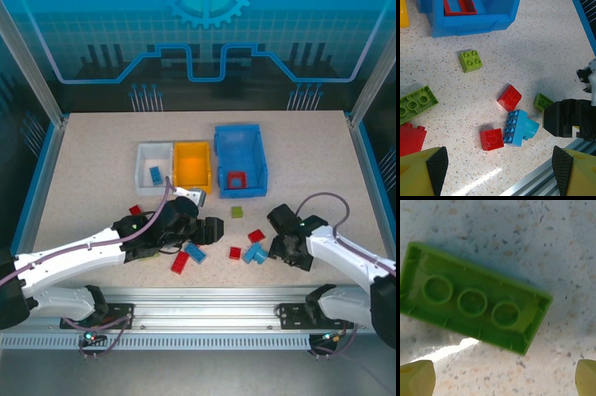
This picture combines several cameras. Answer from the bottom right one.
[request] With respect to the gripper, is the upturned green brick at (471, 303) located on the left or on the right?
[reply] Should be left.
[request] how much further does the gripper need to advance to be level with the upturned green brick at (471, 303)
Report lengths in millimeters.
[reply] Around 13 millimeters forward.
